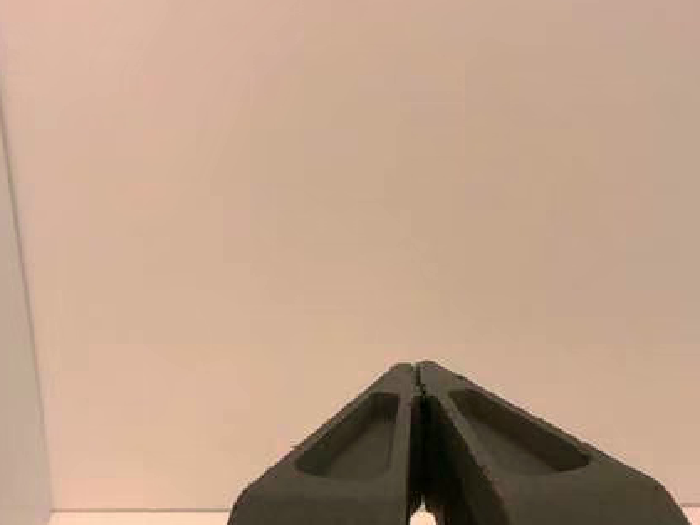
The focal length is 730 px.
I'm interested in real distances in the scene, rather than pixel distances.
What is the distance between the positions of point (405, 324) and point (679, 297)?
200 mm

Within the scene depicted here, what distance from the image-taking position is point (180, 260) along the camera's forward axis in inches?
20.36

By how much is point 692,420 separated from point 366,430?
1.749 ft

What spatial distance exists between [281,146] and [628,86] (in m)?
0.233

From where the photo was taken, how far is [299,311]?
0.528 metres

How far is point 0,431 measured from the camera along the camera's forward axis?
49.7cm

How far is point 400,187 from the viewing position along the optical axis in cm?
49.6

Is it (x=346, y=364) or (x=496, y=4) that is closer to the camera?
(x=496, y=4)

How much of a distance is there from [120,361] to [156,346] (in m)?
0.031

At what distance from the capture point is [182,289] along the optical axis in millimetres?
524

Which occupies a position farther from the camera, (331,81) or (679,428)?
(679,428)

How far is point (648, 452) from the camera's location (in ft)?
1.852

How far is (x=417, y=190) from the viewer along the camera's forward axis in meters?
0.496

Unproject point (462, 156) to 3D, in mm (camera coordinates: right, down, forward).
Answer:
(76, -71, 488)

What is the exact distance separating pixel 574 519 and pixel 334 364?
467 millimetres

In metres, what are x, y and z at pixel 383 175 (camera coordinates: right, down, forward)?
(0.023, -0.059, 0.494)

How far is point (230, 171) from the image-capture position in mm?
496

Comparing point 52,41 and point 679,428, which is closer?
point 52,41

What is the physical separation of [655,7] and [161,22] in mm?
314

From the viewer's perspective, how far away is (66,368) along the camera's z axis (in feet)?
1.788

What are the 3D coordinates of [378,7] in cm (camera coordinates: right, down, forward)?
(1.8, -16.1, 46.0)
